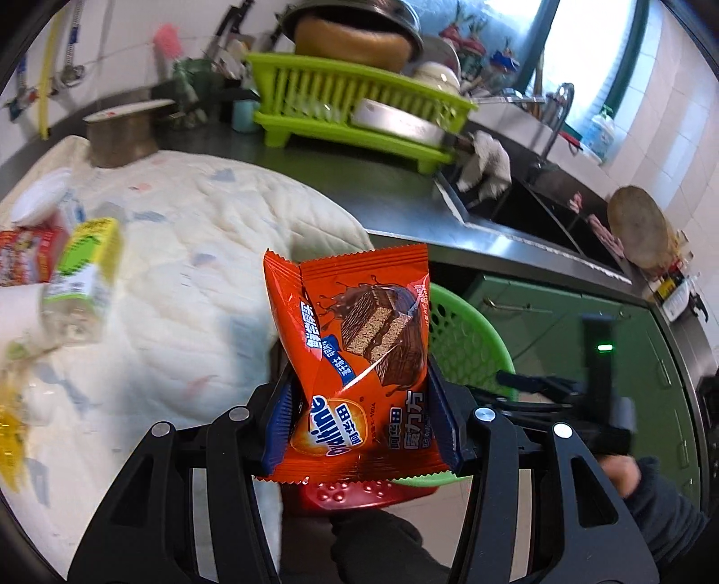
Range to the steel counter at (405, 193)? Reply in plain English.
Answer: Around 43.0 cm.
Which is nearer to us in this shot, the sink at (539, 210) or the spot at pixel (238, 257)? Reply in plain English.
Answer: The spot at pixel (238, 257) is nearer.
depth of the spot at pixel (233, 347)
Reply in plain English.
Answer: Maybe 18.5 cm.
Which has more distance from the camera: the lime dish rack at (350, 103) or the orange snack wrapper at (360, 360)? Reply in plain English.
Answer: It's the lime dish rack.
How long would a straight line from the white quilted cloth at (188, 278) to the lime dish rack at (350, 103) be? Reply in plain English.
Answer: About 38.0 cm, straight-line.
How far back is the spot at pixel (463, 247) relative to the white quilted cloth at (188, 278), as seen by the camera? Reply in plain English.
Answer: Depth difference is 16.5 cm.
